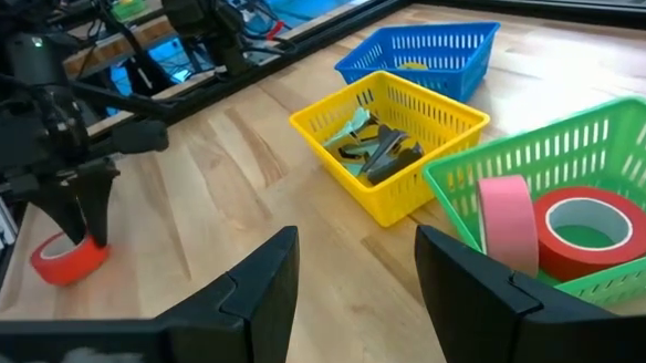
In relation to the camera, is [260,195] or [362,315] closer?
[362,315]

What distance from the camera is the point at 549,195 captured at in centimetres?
23.1

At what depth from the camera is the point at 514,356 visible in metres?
0.06

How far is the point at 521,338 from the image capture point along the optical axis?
0.202 feet

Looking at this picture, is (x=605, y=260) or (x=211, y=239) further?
(x=211, y=239)

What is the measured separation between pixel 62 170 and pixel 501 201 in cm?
36.4

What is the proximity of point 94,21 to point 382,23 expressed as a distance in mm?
1323

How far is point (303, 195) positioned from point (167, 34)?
1.35 meters

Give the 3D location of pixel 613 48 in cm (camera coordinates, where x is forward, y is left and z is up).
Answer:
(38.2, -31.7, 14.5)

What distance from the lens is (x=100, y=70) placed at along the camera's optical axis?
1.32m

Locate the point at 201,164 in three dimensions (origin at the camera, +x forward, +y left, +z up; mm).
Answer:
(455, 152, 22)

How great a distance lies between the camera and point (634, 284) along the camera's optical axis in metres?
0.18

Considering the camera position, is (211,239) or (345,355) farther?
(211,239)

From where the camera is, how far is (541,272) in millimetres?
216

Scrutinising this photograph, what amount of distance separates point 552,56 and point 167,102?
1.763 ft

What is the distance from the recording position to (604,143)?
0.24 metres

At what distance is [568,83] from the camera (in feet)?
1.18

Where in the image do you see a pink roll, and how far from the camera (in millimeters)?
(507, 218), 197 millimeters

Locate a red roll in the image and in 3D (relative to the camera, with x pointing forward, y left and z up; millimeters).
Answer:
(593, 226), at (224, -173, -29)
